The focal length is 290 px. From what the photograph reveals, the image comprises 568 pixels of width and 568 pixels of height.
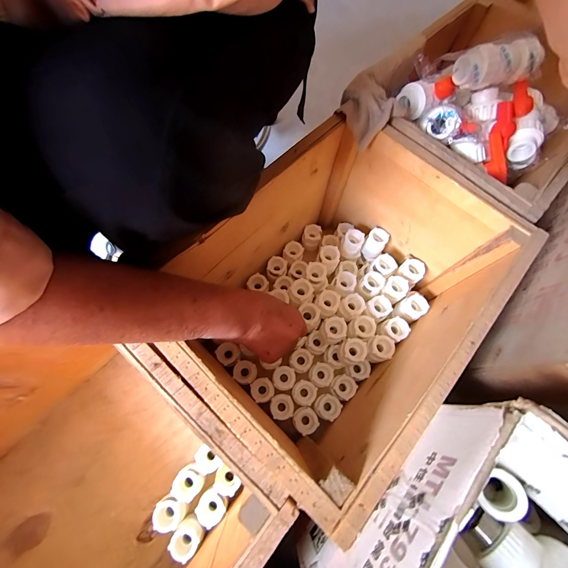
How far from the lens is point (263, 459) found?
244 millimetres

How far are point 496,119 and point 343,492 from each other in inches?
20.66

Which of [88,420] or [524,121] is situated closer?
[524,121]

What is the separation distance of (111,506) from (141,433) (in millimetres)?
103

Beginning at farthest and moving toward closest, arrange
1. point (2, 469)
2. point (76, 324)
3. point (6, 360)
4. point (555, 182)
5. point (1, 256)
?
point (2, 469) → point (555, 182) → point (6, 360) → point (76, 324) → point (1, 256)

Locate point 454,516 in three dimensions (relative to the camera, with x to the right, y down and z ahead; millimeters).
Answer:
(96, 131, 161)

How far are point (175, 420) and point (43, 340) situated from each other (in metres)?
0.359

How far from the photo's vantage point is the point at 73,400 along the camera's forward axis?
0.474 metres

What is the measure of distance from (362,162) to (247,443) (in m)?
0.427

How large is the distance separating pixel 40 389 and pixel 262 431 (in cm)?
36.6

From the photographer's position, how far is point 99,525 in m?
0.429

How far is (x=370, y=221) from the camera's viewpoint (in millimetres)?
541

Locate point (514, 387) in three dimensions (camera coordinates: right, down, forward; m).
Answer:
(0.224, 0.100, 0.278)

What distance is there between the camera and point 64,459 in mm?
453

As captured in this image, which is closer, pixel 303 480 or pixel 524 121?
pixel 303 480

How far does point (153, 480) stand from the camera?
0.450m

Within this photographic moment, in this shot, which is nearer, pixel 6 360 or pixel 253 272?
pixel 6 360

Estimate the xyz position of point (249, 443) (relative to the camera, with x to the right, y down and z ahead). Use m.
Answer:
(-0.030, 0.139, 0.248)

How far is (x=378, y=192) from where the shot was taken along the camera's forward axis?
479mm

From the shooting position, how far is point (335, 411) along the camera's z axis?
1.496 feet

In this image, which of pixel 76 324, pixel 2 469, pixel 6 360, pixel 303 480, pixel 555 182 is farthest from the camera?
pixel 2 469

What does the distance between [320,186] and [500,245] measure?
0.275 m

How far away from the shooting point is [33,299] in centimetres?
17.1
